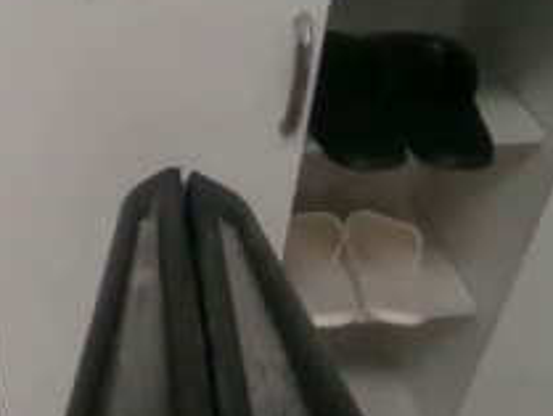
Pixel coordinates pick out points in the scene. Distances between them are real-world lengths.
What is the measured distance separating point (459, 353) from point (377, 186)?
19.9 centimetres

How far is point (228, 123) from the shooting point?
0.573 meters

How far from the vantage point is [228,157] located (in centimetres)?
59.0

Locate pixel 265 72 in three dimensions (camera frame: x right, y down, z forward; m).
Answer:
(-0.010, -0.085, 0.558)

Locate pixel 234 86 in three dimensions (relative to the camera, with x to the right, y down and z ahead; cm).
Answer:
(-2.9, -7.7, 55.8)

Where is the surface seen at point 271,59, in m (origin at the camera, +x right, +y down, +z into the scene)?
(-0.006, -0.093, 0.554)

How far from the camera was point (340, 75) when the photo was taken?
0.739 metres

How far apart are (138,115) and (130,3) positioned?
75 millimetres

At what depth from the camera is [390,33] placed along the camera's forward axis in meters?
0.806

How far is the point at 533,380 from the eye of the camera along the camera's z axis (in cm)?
80.3

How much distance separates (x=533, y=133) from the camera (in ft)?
2.473

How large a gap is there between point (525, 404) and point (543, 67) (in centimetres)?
29.4

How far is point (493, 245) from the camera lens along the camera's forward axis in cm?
83.9

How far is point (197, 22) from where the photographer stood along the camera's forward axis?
20.54 inches

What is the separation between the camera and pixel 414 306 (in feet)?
2.771
